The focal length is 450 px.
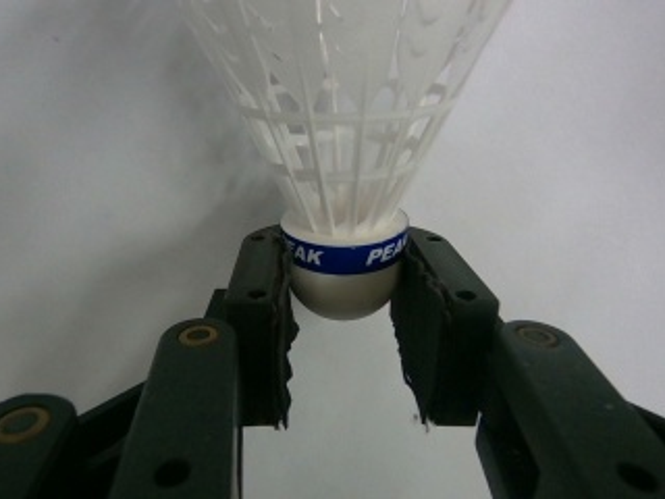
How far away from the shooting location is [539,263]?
14.5cm

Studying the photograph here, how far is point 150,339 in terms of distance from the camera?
11.3cm

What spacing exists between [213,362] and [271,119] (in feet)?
0.11

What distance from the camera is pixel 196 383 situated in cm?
5.6

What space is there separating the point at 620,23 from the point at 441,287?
11.3cm

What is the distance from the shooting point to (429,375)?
2.95 inches

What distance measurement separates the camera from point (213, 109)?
10.6 cm

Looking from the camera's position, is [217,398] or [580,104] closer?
[217,398]

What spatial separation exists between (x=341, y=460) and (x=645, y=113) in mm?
142

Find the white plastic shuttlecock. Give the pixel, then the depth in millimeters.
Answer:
(343, 250), 73 millimeters

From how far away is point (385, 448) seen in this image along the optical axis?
144mm

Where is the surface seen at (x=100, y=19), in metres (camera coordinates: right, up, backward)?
(-0.051, 0.050, -0.094)

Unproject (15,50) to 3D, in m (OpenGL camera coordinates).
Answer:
(-0.068, 0.042, -0.091)

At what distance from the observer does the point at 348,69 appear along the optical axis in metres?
0.06

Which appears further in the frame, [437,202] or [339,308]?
[437,202]

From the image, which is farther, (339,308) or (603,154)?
(603,154)

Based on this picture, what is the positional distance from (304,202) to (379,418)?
0.310ft

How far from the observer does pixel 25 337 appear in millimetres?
104
